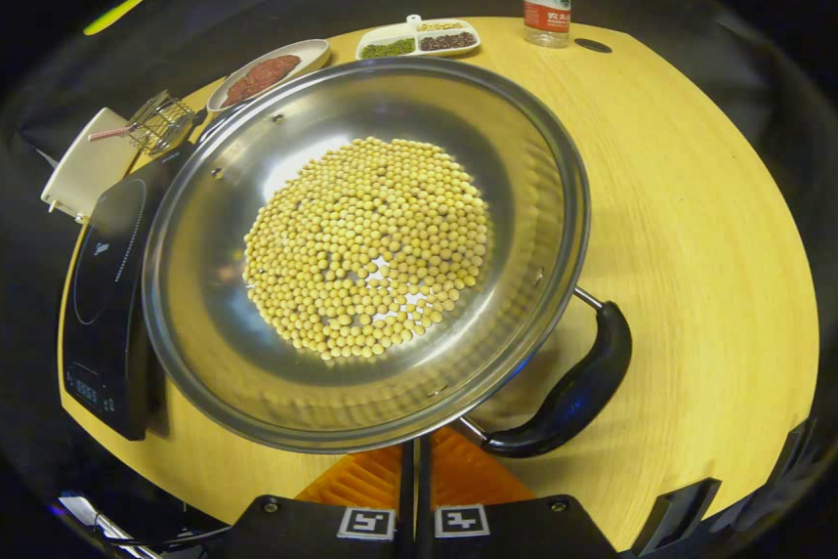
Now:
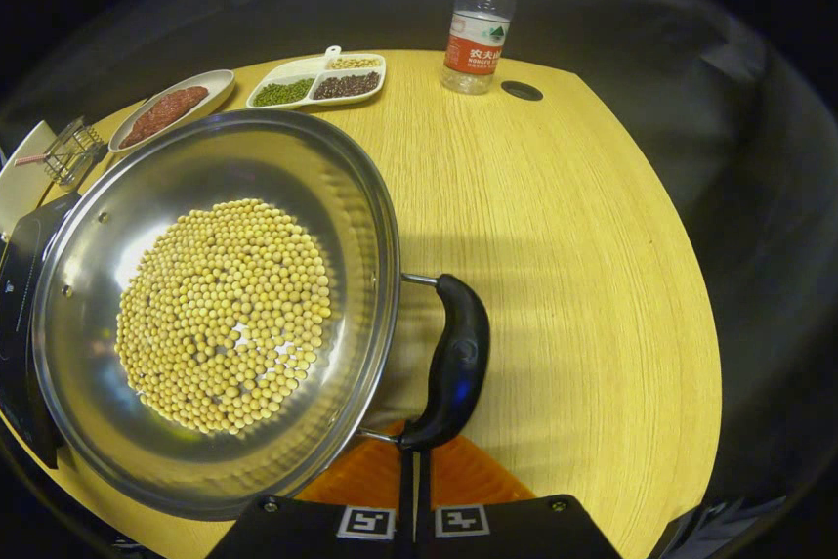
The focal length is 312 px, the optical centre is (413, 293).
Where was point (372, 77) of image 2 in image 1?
[466, 35]
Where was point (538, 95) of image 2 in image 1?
[607, 49]
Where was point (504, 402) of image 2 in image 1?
[661, 270]
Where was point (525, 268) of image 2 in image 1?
[648, 171]
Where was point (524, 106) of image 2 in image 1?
[601, 56]
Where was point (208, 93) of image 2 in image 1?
[301, 60]
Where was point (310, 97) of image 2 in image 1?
[419, 50]
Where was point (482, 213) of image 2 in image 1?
[604, 132]
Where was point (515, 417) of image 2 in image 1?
[671, 284]
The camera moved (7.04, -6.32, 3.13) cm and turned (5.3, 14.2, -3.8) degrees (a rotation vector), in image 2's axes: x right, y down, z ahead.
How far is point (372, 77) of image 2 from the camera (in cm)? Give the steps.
Same point in image 1: (466, 35)
Lens distortion: too large to triangulate
Depth: about 28.4 cm
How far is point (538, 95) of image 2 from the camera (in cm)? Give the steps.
Same point in image 1: (607, 49)
Lens distortion: too large to triangulate
Depth: about 30.7 cm
